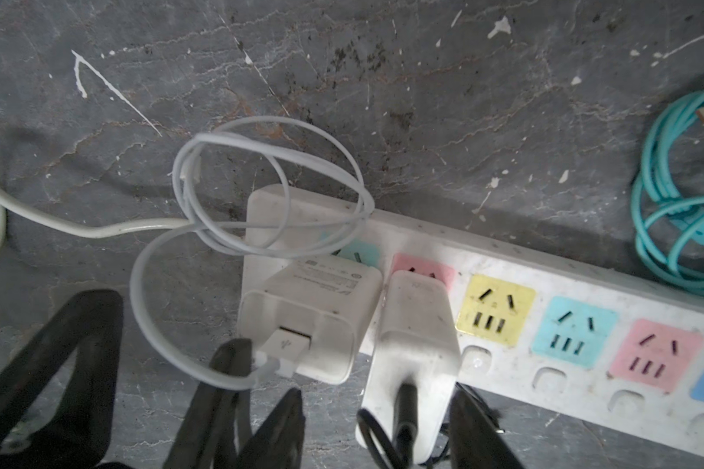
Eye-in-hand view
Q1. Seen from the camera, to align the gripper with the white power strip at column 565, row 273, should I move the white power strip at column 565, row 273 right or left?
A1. Left

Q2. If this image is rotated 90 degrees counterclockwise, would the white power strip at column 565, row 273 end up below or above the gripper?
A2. Above

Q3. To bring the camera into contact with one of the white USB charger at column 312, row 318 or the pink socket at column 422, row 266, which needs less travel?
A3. The white USB charger

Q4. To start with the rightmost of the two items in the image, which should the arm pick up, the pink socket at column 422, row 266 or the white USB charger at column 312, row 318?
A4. The pink socket

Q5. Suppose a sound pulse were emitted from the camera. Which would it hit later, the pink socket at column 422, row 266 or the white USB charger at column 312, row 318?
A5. The pink socket

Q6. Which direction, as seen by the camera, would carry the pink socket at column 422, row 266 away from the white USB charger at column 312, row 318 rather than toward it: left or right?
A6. Right

